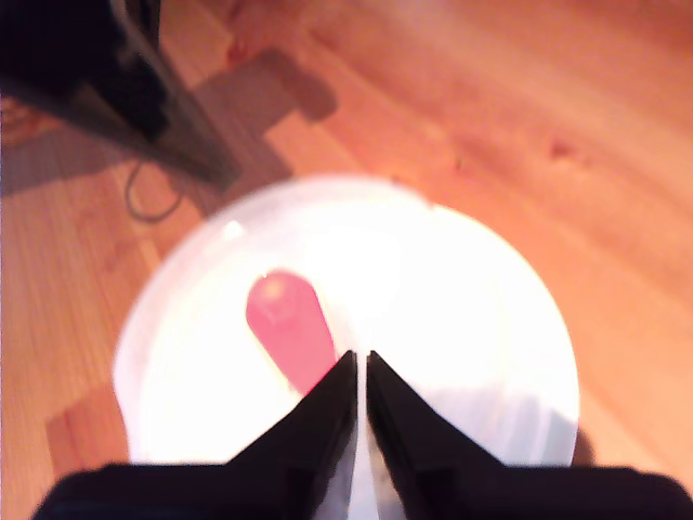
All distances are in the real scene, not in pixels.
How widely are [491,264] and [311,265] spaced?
0.097 meters

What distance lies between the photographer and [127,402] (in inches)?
9.97

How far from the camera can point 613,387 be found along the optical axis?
0.676 ft

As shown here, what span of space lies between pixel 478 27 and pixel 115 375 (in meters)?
0.338

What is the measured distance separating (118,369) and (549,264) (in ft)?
0.762

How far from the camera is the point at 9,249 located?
369mm

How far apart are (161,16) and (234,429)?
46.7cm

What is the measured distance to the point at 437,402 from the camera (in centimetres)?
21.6

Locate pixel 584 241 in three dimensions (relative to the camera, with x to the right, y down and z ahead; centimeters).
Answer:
(11.5, -0.9, 24.7)

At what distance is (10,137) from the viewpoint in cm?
46.4

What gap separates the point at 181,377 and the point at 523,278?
0.174m

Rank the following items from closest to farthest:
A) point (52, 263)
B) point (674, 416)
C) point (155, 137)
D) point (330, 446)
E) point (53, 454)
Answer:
point (330, 446) → point (155, 137) → point (674, 416) → point (53, 454) → point (52, 263)

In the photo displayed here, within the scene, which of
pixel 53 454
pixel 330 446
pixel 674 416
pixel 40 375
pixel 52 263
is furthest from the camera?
pixel 52 263

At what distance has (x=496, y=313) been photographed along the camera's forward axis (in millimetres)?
227

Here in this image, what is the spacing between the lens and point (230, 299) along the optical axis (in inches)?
10.65

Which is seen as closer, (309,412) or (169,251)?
(309,412)

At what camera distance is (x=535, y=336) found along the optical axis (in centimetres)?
21.2

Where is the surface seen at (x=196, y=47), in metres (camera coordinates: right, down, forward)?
(-0.147, -0.200, 0.465)

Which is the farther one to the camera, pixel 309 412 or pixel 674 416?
pixel 674 416

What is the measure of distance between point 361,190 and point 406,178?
3.0 cm

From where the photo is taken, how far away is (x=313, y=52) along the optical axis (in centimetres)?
40.7

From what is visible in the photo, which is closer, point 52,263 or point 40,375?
point 40,375

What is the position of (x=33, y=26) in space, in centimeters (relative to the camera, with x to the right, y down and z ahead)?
(-9.5, -6.9, 14.5)
